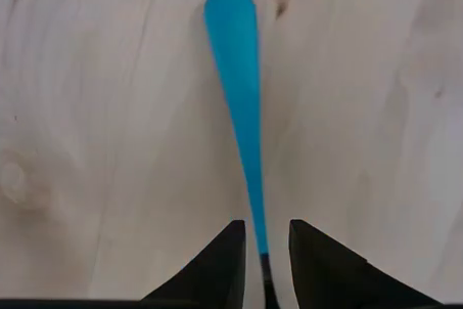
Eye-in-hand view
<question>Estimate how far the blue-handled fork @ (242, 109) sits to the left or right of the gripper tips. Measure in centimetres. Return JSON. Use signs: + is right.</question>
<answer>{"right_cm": -0.7}</answer>
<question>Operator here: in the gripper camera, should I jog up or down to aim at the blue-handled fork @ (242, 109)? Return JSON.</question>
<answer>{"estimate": "up"}</answer>
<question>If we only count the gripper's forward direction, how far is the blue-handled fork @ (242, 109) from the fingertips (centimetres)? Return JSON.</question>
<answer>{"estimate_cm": 2.4}</answer>
